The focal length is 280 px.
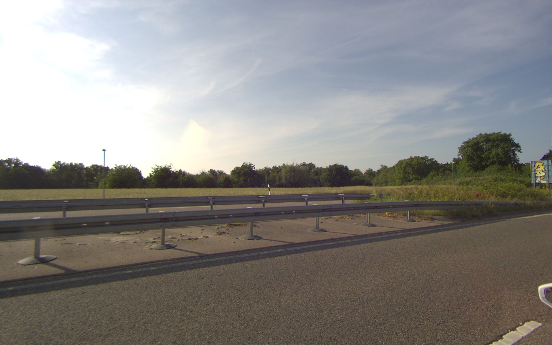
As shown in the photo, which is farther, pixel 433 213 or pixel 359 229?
pixel 433 213

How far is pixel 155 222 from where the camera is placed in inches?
211

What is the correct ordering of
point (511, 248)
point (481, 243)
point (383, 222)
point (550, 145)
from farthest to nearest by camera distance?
point (550, 145), point (383, 222), point (481, 243), point (511, 248)

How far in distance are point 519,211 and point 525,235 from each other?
6.25 metres

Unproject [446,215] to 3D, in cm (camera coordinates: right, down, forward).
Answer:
(587, 138, 988)

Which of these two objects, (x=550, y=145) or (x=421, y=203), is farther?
(x=550, y=145)

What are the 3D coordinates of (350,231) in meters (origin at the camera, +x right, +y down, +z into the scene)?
(1.89, 1.42, 7.38)

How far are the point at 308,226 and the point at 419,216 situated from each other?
4.68 meters

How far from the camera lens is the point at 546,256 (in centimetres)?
527

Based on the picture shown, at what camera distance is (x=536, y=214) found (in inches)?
446

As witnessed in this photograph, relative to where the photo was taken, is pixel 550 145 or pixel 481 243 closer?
pixel 481 243

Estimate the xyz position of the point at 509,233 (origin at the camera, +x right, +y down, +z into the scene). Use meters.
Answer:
(6.00, 1.46, 7.33)

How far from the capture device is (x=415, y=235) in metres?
6.92

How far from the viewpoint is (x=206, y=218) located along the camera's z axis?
5.88 meters

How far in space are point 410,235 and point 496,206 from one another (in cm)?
793

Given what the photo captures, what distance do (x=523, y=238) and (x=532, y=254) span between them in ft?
5.23

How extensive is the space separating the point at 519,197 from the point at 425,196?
6.66m

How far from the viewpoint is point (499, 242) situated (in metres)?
6.37

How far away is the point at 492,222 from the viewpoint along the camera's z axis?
916 centimetres

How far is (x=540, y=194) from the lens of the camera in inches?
602

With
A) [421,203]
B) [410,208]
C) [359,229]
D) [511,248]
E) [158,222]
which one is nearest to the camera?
[158,222]

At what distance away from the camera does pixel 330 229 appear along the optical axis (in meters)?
7.47

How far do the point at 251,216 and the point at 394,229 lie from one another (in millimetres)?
3984
